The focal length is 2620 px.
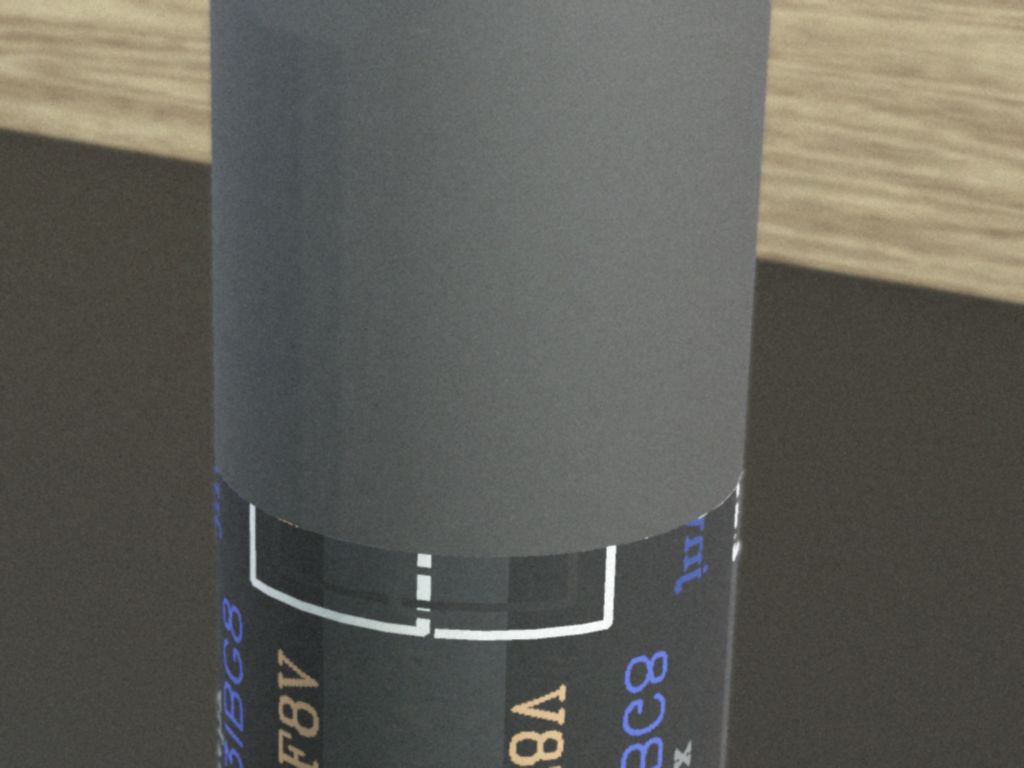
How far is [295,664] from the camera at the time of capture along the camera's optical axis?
413 mm

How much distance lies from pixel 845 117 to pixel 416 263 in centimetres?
290.9

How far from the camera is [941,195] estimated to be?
321.4cm

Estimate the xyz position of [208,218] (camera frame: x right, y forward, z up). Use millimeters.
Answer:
(-400, 3451, 218)

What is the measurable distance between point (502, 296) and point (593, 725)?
0.241 ft

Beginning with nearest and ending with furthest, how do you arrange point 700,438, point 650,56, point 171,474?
point 650,56 < point 700,438 < point 171,474

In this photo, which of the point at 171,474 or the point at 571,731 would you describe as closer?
the point at 571,731

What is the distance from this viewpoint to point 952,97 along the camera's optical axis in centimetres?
317.1

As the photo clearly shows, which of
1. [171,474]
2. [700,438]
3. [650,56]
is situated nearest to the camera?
[650,56]

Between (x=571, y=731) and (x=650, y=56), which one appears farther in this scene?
(x=571, y=731)

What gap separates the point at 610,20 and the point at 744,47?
2.8 centimetres

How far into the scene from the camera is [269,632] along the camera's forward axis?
0.416 m

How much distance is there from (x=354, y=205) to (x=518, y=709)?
84 millimetres

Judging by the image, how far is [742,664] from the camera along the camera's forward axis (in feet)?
7.337

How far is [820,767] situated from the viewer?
206.6 centimetres

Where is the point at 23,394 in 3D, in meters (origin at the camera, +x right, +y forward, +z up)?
(-0.524, 2.808, -0.011)

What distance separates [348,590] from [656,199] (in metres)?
0.077

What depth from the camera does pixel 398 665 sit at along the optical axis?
404mm

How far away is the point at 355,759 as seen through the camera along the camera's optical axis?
1.353ft

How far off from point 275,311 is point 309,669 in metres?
0.058

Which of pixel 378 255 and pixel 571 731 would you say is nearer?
pixel 378 255

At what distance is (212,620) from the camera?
7.512 feet

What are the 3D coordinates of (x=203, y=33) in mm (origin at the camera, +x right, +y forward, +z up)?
(-430, 3651, 489)
